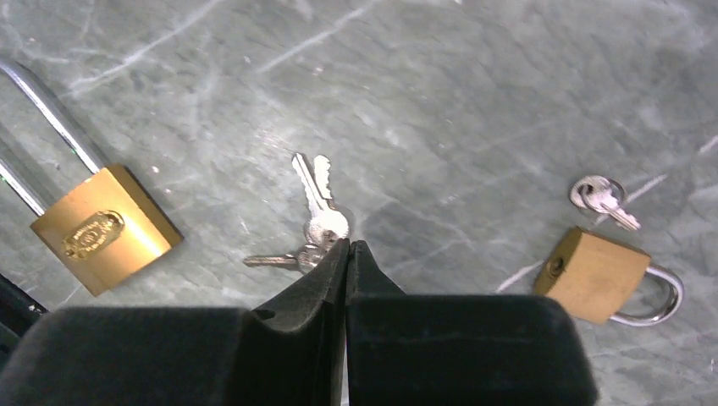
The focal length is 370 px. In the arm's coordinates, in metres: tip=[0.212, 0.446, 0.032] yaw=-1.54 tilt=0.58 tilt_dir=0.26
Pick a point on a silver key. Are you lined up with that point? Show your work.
Silver key: at (328, 220)
Going straight down, the gripper lands at: (359, 230)
Offset right in the image ≈ -0.014 m
Offset up in the image ≈ 0.004 m
Image right, in the arm's axes = (cos(yaw), sin(yaw)) = (cos(-1.54), sin(-1.54)) = (0.031, -1.000)
Image up, in the arm's axes = (-sin(yaw), cos(yaw)) = (1.000, 0.031)
Move = offset right · image right + offset up · image up = -0.014 · (0.031, -1.000) + 0.004 · (1.000, 0.031) = (0.004, 0.014) m
Target = tip + move = (0.212, 0.446) + (0.004, 0.014) = (0.216, 0.460) m
Distance to move = √(0.004² + 0.014²) = 0.015 m
Lined up (within 0.02 m)? 0.015 < 0.02, so yes
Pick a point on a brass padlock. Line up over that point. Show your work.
Brass padlock: at (594, 270)
Going straight down, the gripper lands at: (359, 230)
Offset right in the image ≈ 0.098 m
Offset up in the image ≈ -0.008 m
Image right, in the arm's axes = (cos(yaw), sin(yaw)) = (cos(-1.54), sin(-1.54)) = (0.031, -1.000)
Image up, in the arm's axes = (-sin(yaw), cos(yaw)) = (1.000, 0.031)
Move = offset right · image right + offset up · image up = 0.098 · (0.031, -1.000) + (-0.008) · (1.000, 0.031) = (-0.005, -0.098) m
Target = tip + move = (0.212, 0.446) + (-0.005, -0.098) = (0.207, 0.348) m
Distance to move = √((-0.005)² + (-0.098)²) = 0.098 m
Lined up before the move (within 0.02 m)? 0.098 ≥ 0.02, so no
